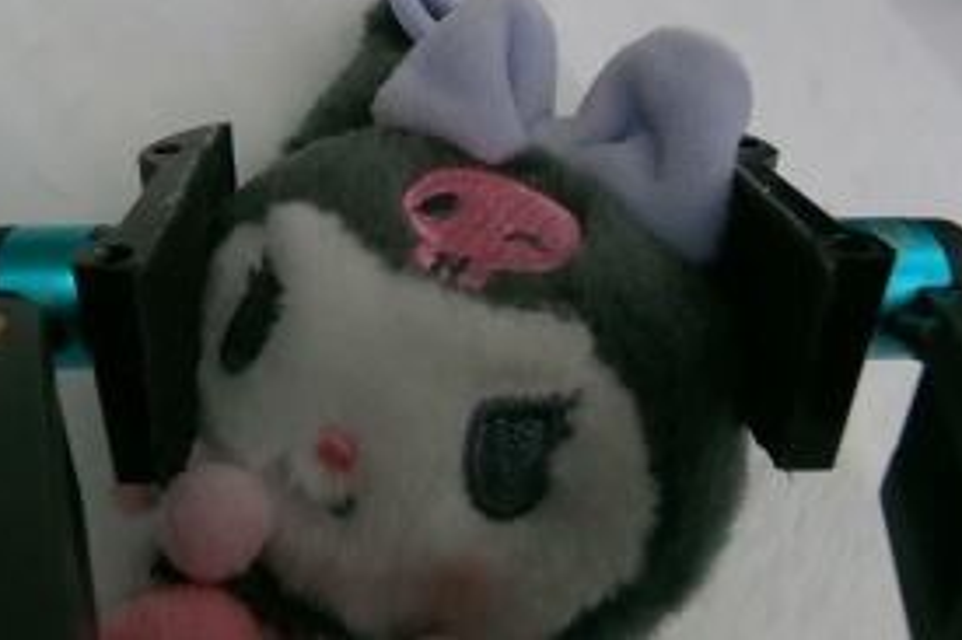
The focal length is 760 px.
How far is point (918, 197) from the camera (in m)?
0.15
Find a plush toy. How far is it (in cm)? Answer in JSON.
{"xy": [463, 477], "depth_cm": 7.5}
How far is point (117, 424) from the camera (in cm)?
7.6
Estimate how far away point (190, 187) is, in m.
0.09
